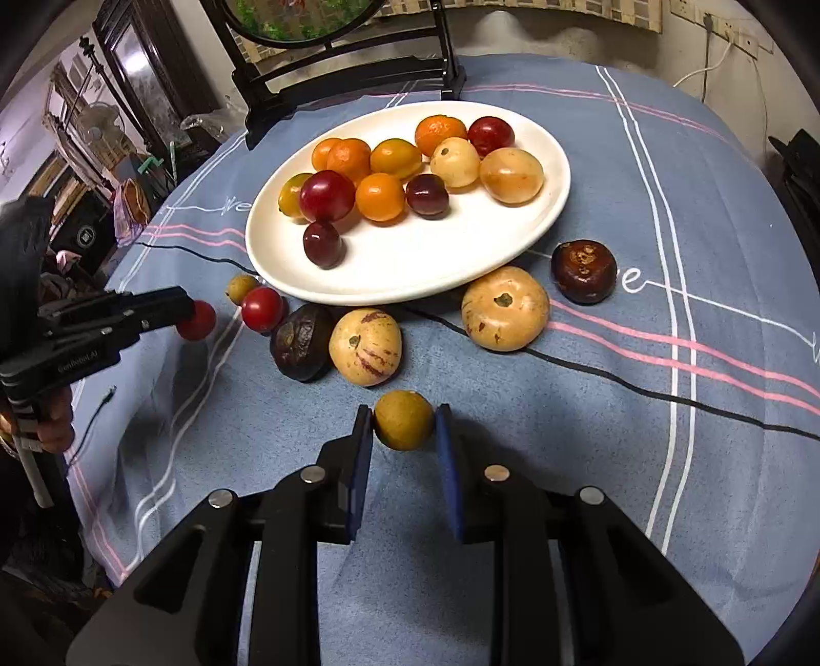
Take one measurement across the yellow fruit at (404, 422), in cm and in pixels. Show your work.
Actual span ≈ 2.3 cm
Edge pixels: (404, 390), (404, 451)
Span in pixels = 451 − 390 = 61 px
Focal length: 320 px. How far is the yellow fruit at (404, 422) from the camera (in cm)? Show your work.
Distance from the camera = focal length × actual span / span in pixels = 320 × 2.3 / 61 = 12.1 cm
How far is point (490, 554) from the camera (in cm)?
11.5
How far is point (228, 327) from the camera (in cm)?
22.6
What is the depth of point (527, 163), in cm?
17.8
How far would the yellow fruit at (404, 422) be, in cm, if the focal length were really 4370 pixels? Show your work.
Distance from the camera = focal length × actual span / span in pixels = 4370 × 2.3 / 61 = 164.8 cm
